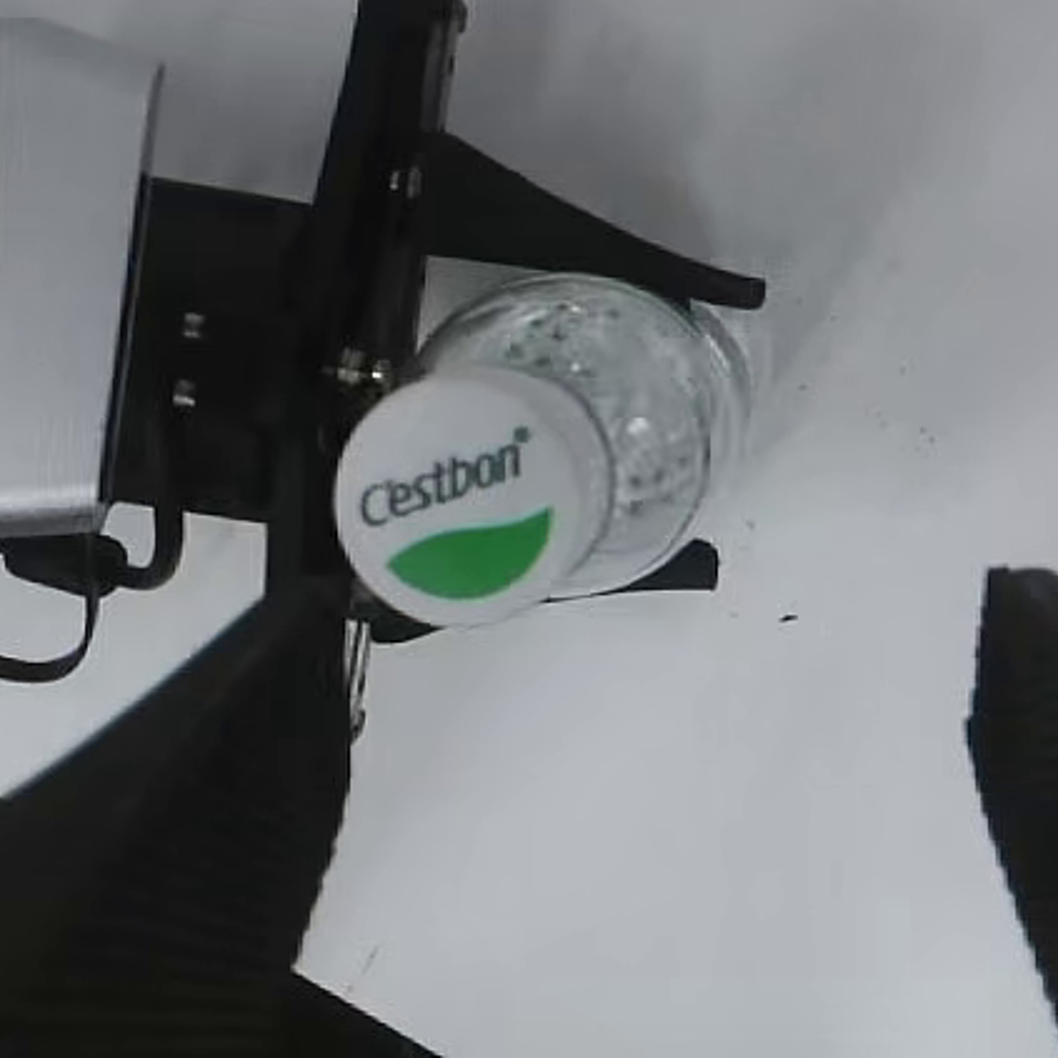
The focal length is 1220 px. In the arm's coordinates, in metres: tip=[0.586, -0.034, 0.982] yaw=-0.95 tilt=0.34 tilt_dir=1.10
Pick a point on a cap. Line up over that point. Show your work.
Cap: at (466, 513)
Going straight down, the gripper lands at: (771, 410)
Error right in the image ≈ -0.028 m
Error up in the image ≈ 0.009 m (measured parallel to the ground, though from here the point appears below the landing spot)
Image right, in the arm's axes = (cos(yaw), sin(yaw)) = (cos(-0.95), sin(-0.95)) = (0.582, -0.813)
Image up, in the arm's axes = (-sin(yaw), cos(yaw)) = (0.813, 0.582)
Move = error right × image right + error up × image up = -0.028 × (0.582, -0.813) + 0.009 × (0.813, 0.582) = (-0.009, 0.028) m
Goal = tip + move = (0.586, -0.034) + (-0.009, 0.028) = (0.577, -0.006) m
Length of the move = √((-0.009)² + 0.028²) = 0.029 m
Lined up before the move (within 0.02 m)? 0.029 ≥ 0.02, so no
